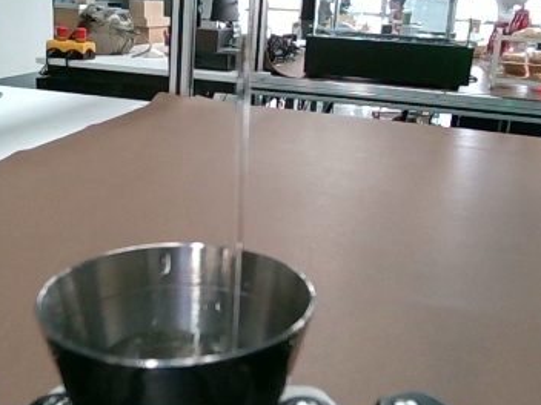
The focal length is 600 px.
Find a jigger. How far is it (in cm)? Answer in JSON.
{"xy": [151, 325], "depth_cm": 17.1}
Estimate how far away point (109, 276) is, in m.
0.166
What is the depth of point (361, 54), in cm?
172.1
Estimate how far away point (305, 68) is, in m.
1.762
